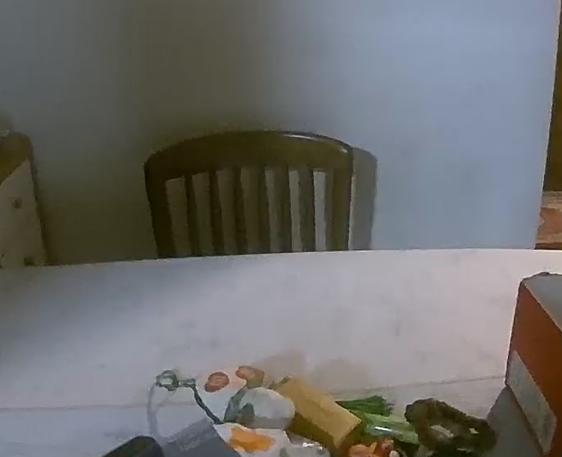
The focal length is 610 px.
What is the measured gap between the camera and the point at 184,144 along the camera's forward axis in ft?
4.13

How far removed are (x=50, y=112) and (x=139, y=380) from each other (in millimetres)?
961

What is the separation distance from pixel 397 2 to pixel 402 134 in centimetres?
31.5

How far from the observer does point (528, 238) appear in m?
1.53

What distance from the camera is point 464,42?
133.2 cm

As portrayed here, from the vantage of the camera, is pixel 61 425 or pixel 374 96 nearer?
pixel 61 425

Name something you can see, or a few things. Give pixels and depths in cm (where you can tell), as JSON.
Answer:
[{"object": "orange trinket", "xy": [369, 456], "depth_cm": 41.7}, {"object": "tan box", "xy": [320, 415], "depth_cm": 43.4}, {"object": "dark beaded bracelet", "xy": [451, 423]}]

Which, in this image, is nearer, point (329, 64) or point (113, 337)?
point (113, 337)

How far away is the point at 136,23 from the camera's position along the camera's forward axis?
4.156 feet

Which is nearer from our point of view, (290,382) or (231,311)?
(290,382)

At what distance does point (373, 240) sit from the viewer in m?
1.50

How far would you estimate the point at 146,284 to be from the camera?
723 mm

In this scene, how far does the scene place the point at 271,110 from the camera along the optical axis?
136.3cm

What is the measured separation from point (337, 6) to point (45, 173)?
0.76 m

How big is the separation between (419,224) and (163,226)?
630 millimetres

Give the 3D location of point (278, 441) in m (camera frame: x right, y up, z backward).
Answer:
(-0.003, -0.130, -0.361)

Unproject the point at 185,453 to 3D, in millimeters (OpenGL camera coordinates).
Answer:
(-63, -138, -362)

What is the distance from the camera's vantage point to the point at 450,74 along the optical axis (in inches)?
53.50
